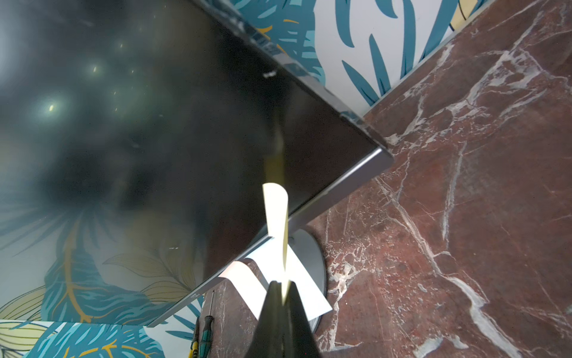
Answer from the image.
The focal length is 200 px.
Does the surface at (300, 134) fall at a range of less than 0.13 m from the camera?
Yes.

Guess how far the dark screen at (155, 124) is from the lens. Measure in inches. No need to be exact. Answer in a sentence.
Seen from the camera, the dark screen at (155, 124) lies at a depth of 4 in.

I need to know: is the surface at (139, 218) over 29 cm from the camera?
No.

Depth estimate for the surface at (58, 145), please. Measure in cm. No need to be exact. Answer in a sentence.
The surface at (58, 145) lies at roughly 10 cm from the camera.

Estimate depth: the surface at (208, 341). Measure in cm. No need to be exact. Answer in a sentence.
Measured from the camera, the surface at (208, 341) is 57 cm away.

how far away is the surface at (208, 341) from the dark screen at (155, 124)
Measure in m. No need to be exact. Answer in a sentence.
The dark screen at (155, 124) and the surface at (208, 341) are 0.68 m apart.

